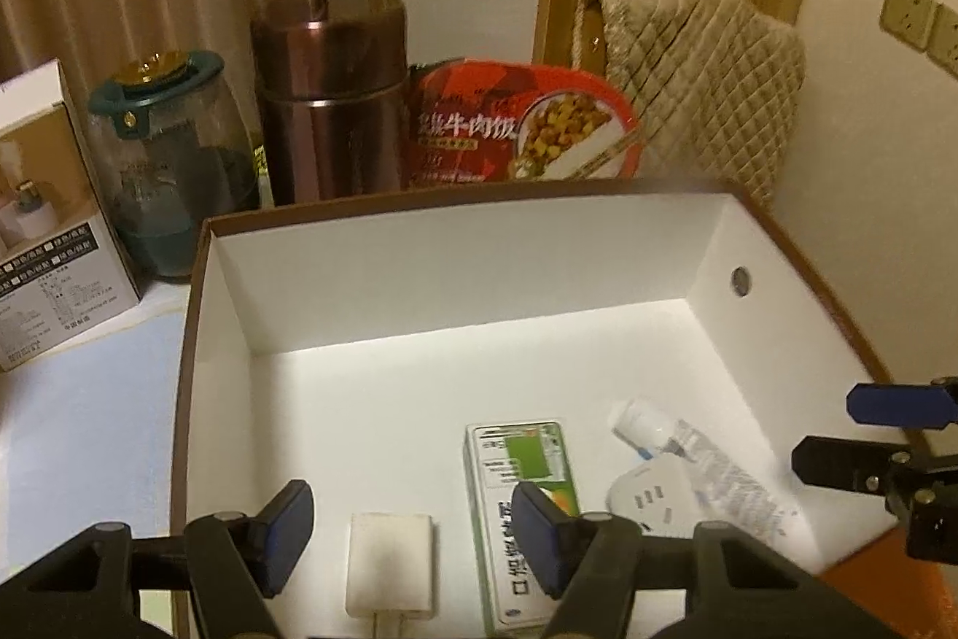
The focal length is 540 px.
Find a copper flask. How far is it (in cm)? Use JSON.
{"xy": [330, 95], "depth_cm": 32.6}
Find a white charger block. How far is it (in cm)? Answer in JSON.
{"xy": [390, 572], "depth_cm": 24.7}
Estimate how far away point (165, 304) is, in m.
0.392
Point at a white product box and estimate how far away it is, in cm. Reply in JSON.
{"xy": [17, 211], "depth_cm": 27.8}
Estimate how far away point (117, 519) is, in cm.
28.4
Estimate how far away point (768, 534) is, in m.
0.269
